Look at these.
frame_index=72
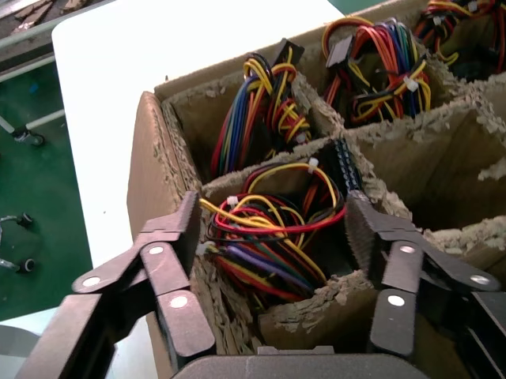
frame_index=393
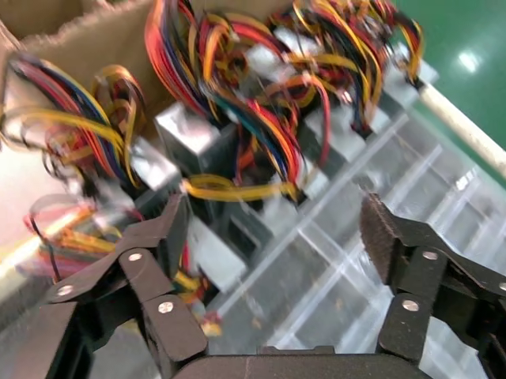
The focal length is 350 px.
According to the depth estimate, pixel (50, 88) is 0.241 meters from the camera.
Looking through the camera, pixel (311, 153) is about 0.379 meters away.
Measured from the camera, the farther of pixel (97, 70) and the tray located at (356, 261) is the tray located at (356, 261).
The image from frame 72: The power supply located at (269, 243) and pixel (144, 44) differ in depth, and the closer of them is the power supply located at (269, 243).
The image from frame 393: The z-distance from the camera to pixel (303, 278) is 0.465 meters.
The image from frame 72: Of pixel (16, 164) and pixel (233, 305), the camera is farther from pixel (16, 164).
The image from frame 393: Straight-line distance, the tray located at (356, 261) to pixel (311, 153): 0.199 meters.
